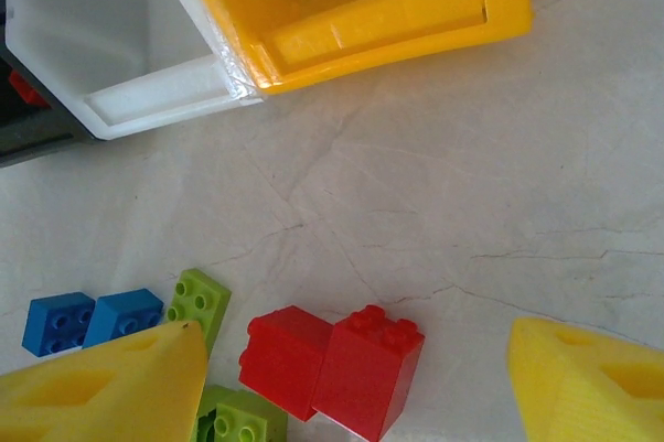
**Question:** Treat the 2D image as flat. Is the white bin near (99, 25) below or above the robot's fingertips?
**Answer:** above

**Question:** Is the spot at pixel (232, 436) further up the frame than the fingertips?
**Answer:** no

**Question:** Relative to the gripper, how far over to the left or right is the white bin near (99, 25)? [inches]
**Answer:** left by 5.9

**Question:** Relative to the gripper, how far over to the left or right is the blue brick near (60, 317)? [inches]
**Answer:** left by 7.2

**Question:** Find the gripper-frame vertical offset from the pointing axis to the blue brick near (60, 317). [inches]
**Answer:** down by 4.9

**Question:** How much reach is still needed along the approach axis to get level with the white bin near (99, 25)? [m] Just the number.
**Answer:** 0.199

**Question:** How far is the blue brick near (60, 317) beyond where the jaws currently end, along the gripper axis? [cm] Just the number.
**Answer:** 13.5

